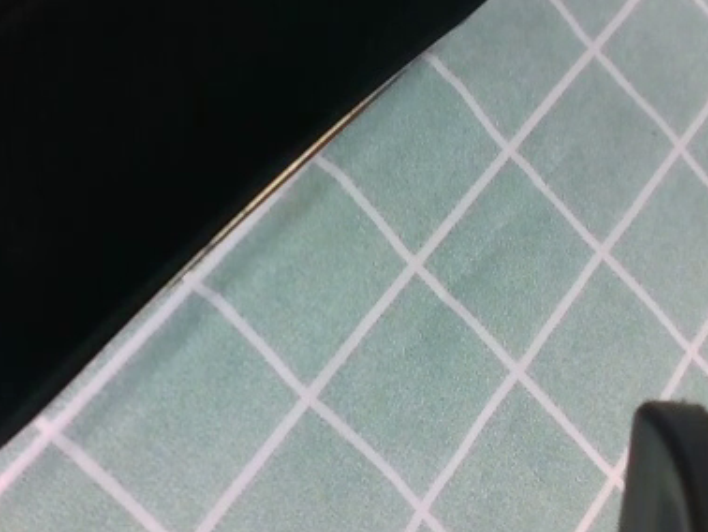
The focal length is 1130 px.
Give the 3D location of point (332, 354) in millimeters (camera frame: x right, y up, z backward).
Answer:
(-5, -21, -271)

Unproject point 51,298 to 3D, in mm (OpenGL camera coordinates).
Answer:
(-56, -6, -207)

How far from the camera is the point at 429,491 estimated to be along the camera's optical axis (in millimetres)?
275

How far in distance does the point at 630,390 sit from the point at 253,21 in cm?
14.6

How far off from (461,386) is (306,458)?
0.157 feet

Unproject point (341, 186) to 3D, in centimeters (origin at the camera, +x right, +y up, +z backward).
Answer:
(-0.3, 2.0, -28.2)

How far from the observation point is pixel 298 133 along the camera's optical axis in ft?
0.799

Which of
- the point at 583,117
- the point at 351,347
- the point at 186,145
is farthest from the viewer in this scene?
the point at 583,117

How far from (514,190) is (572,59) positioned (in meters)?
0.050

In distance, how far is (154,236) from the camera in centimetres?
22.0

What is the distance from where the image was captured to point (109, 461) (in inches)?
9.39

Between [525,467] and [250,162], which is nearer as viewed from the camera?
[250,162]

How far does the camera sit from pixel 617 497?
11.90 inches

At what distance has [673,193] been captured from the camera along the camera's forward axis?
33.7 cm

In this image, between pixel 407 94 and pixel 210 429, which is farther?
pixel 407 94

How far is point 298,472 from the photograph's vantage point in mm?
259

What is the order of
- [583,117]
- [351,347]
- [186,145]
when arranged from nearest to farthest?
[186,145] → [351,347] → [583,117]

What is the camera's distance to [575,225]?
12.49 inches

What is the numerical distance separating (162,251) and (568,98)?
0.501 feet

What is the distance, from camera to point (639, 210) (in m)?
0.329

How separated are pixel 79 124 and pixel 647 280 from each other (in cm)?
17.5

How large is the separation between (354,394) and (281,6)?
9.3 cm

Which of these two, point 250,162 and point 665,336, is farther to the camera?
point 665,336
